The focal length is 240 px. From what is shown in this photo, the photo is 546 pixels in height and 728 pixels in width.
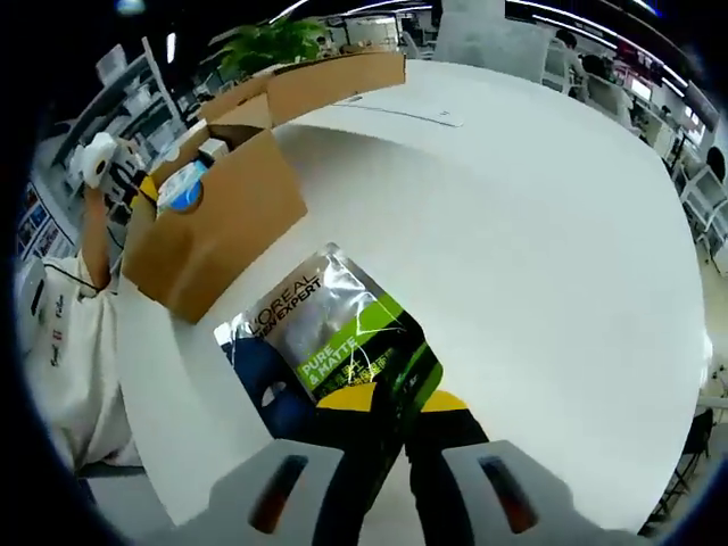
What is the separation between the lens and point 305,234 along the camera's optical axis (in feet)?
0.64

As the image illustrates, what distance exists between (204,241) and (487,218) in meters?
0.22

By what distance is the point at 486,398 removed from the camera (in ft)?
0.37

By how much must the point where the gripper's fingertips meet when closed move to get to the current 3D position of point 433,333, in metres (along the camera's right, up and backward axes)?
(0.019, 0.022, -0.010)

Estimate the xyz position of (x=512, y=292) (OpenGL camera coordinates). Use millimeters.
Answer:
(86, -10, -143)

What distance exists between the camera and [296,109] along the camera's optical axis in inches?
5.40

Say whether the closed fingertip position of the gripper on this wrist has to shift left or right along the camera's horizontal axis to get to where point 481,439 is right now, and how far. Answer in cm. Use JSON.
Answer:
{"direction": "right", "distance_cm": 2.1}

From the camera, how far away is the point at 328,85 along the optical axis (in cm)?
14.1

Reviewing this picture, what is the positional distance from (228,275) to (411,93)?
450 millimetres

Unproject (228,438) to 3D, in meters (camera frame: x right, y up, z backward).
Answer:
(-0.109, -0.113, -0.113)

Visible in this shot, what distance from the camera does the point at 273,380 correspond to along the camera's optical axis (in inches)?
4.81

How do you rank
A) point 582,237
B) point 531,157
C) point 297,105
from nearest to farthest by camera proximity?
point 297,105 < point 582,237 < point 531,157

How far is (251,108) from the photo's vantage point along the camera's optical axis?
0.700 ft

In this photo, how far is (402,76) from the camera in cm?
18.5

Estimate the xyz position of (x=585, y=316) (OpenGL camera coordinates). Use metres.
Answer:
(0.143, -0.028, -0.123)

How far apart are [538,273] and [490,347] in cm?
6.8

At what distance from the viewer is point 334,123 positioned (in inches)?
12.74

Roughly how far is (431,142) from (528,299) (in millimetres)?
210

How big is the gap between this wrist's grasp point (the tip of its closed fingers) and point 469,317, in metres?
0.05

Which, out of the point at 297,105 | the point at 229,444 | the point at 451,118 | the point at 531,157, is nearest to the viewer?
the point at 229,444

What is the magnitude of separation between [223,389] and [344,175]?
0.23 meters

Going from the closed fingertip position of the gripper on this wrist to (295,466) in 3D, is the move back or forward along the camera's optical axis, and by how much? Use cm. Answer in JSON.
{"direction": "back", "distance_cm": 7.9}

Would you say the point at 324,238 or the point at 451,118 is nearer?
the point at 324,238

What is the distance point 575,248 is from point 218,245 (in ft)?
0.94

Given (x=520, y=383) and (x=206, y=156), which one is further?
(x=206, y=156)

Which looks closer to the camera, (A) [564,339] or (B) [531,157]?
(A) [564,339]

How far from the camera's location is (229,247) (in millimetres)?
162
